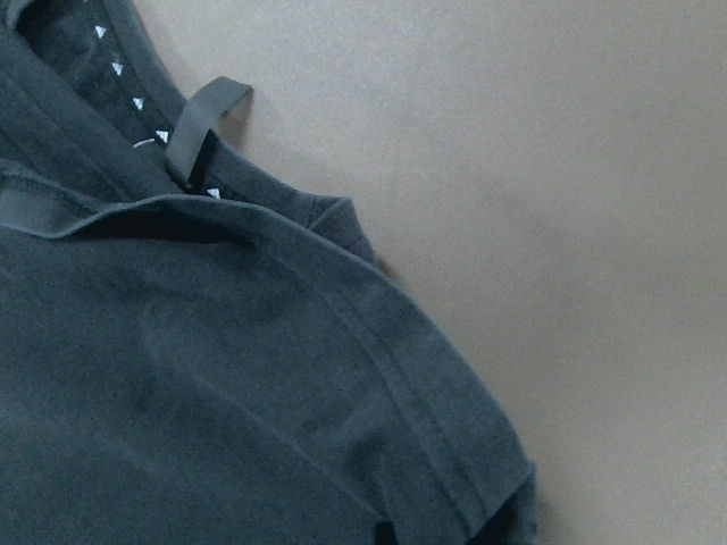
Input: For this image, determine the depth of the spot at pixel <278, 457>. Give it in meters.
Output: roughly 0.214 meters
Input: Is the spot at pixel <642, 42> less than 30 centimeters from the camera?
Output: yes
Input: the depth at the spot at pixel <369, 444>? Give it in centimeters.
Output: roughly 20.3 centimeters
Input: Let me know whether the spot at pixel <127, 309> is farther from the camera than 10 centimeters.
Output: yes
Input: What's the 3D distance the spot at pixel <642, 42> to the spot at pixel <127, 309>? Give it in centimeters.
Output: roughly 23.8 centimeters
